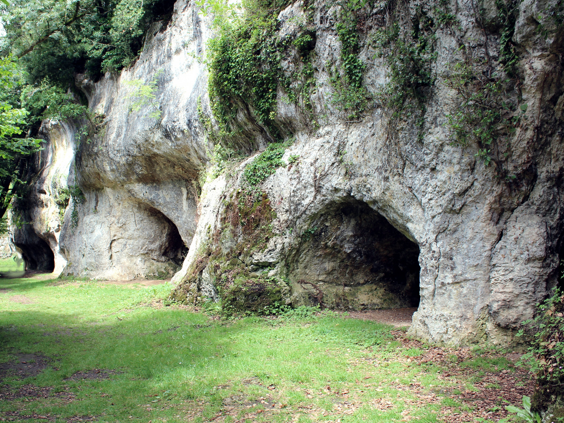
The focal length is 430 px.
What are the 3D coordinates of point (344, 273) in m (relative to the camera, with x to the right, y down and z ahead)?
(1.73, 1.76, 12.40)

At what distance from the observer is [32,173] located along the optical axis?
26699 millimetres

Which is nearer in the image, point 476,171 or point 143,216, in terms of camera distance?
point 476,171

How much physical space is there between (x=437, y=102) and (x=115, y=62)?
15815 millimetres

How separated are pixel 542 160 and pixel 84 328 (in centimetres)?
1061

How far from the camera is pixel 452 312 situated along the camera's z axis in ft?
27.9

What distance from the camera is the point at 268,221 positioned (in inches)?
469

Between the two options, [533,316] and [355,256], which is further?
[355,256]

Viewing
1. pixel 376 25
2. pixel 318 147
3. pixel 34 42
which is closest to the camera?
pixel 376 25

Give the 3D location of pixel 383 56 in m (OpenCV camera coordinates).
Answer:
(2.08, -3.25, 9.32)

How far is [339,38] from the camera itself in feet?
33.5

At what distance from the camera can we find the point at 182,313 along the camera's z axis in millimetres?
11751

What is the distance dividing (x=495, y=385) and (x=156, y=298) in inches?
404

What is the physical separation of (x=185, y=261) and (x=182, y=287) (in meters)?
2.13

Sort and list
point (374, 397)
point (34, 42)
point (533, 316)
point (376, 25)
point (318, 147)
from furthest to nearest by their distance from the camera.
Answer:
point (34, 42), point (318, 147), point (376, 25), point (533, 316), point (374, 397)

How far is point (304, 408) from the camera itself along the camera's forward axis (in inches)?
232

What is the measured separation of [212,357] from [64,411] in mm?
2918

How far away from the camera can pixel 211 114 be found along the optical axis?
1458 cm

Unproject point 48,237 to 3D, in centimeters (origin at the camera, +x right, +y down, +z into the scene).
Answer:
(-1440, 162, 2545)

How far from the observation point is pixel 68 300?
49.5 ft

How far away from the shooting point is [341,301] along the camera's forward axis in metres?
12.1

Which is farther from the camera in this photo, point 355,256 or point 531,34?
point 355,256

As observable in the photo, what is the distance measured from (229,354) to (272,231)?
419 centimetres
